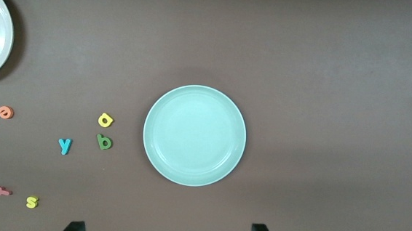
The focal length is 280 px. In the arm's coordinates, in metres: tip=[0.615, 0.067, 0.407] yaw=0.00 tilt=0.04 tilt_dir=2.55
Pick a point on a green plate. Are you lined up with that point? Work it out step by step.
Green plate: at (194, 136)
Where the gripper would land: (189, 138)
Gap right in the image ≈ 0.011 m
Gap up in the image ≈ 0.004 m
Image right, in the arm's axes = (cos(yaw), sin(yaw)) = (cos(0.00), sin(0.00)) = (1.000, 0.000)
Image up, in the arm's axes = (-sin(yaw), cos(yaw)) = (0.000, 1.000)
Move = gap right · image right + gap up · image up = 0.011 · (1.000, 0.000) + 0.004 · (0.000, 1.000) = (0.011, 0.004) m
Goal = tip + move = (0.615, 0.067) + (0.011, 0.004) = (0.626, 0.071) m
Length of the move = √(0.011² + 0.004²) = 0.012 m
Lined up (within 0.02 m)? 0.012 < 0.02, so yes
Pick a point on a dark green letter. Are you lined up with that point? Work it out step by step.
Dark green letter: at (105, 142)
Where the gripper would land: (189, 138)
Gap right in the image ≈ -0.172 m
Gap up in the image ≈ -0.009 m
Image right, in the arm's axes = (cos(yaw), sin(yaw)) = (cos(0.00), sin(0.00)) = (1.000, 0.000)
Image up, in the arm's axes = (-sin(yaw), cos(yaw)) = (0.000, 1.000)
Move = gap right · image right + gap up · image up = -0.172 · (1.000, 0.000) + (-0.009) · (0.000, 1.000) = (-0.172, -0.009) m
Goal = tip + move = (0.615, 0.067) + (-0.172, -0.009) = (0.443, 0.058) m
Length of the move = √((-0.172)² + (-0.009)²) = 0.172 m
Lined up (within 0.02 m)? 0.172 ≥ 0.02, so no
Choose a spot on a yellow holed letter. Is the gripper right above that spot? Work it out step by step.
Yellow holed letter: at (105, 121)
Where the gripper would land: (189, 138)
Gap right in the image ≈ -0.170 m
Gap up in the image ≈ 0.035 m
Image right, in the arm's axes = (cos(yaw), sin(yaw)) = (cos(0.00), sin(0.00)) = (1.000, 0.000)
Image up, in the arm's axes = (-sin(yaw), cos(yaw)) = (0.000, 1.000)
Move = gap right · image right + gap up · image up = -0.170 · (1.000, 0.000) + 0.035 · (0.000, 1.000) = (-0.170, 0.035) m
Goal = tip + move = (0.615, 0.067) + (-0.170, 0.035) = (0.445, 0.102) m
Length of the move = √((-0.170)² + 0.035²) = 0.174 m
Lined up (within 0.02 m)? 0.174 ≥ 0.02, so no
